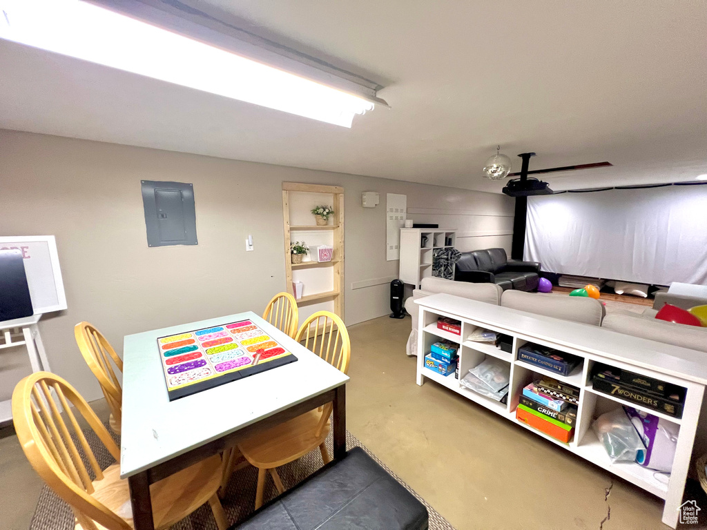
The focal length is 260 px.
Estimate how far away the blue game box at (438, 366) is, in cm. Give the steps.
Edge pixels: (424, 360), (454, 370)
Physical size: about 28.2 cm
Size in the image = sqrt((454 - 424)^2 + (370 - 360)^2) = 32 px
Depth = focal length * physical size / size in the image = 260 * 28.2 / 32 = 229.1 cm
